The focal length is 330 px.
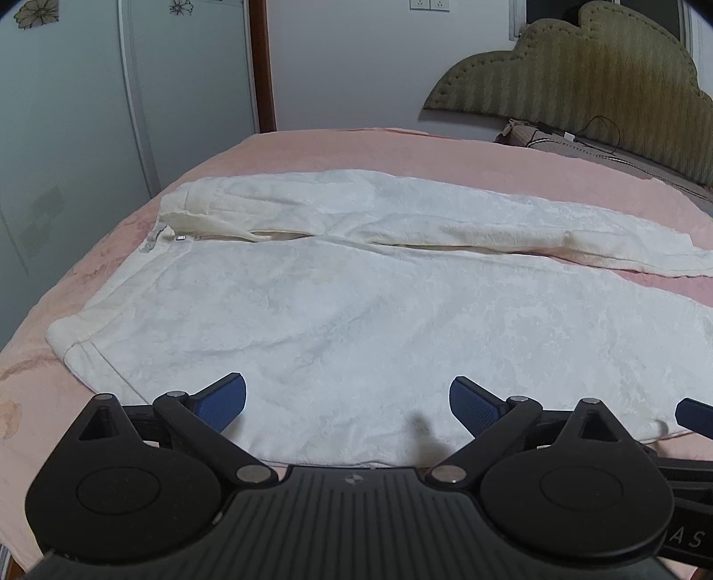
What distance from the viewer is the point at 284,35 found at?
3.759ft

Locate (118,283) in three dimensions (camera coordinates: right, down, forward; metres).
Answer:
(-0.243, -0.015, 0.282)

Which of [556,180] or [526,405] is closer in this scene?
[526,405]

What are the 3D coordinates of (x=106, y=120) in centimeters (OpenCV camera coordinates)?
(-61.5, -44.3, 56.3)

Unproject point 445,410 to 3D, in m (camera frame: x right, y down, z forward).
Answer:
(0.058, 0.070, 0.196)

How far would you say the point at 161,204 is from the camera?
14.60 inches

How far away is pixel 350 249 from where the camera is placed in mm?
326

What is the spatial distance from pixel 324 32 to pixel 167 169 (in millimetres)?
934

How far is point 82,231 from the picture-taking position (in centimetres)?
57.6

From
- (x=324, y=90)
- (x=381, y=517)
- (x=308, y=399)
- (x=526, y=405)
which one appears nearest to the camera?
(x=381, y=517)

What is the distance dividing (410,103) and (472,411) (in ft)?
4.891

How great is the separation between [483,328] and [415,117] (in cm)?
137.3

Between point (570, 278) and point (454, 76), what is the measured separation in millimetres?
1265

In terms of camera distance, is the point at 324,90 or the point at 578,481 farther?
the point at 324,90

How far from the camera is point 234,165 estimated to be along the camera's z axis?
1.758 feet

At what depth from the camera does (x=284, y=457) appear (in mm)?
170

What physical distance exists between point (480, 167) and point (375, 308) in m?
0.424

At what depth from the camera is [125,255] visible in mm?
323

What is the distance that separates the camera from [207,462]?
6.5 cm

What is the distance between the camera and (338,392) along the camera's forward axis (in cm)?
20.7

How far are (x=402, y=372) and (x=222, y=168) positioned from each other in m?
0.489

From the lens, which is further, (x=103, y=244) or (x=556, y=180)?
(x=556, y=180)

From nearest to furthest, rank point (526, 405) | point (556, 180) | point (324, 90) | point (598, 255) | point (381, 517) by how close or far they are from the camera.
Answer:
point (381, 517) < point (526, 405) < point (598, 255) < point (556, 180) < point (324, 90)
